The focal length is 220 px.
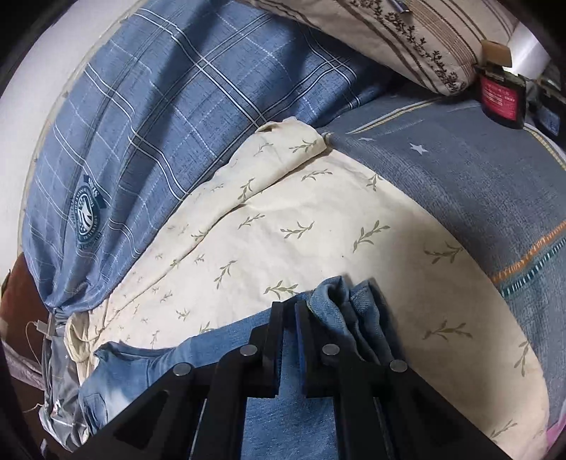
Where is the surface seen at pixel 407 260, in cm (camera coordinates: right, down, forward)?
(6.9, 0.6, 11.1)

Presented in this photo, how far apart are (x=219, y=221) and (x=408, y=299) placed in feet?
0.602

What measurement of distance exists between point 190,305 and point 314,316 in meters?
0.133

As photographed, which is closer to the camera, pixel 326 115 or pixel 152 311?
pixel 152 311

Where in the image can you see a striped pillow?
(407, 39)

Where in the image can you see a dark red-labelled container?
[501, 101]

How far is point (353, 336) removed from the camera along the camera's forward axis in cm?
9.8

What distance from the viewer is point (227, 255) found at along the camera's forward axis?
17.7 centimetres

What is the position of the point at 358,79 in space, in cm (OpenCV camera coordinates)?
(10.3, -24.8, 23.2)

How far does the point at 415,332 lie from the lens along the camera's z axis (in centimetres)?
9.1

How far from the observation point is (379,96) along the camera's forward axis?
0.822 ft

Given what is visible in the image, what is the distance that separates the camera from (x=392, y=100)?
0.716ft

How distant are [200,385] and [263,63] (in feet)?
1.135

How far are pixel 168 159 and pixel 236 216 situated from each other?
0.193 metres

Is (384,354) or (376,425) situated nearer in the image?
(376,425)

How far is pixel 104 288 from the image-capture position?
1.247ft

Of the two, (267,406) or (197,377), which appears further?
(267,406)

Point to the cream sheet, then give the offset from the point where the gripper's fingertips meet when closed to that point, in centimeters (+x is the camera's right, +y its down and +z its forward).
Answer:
[283,219], offset (-0.4, -6.0, 4.3)

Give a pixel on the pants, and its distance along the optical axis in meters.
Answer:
(340,301), 0.108 meters

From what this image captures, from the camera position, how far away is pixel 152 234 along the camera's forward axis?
1.045 feet

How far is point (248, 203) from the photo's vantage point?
20.2 centimetres
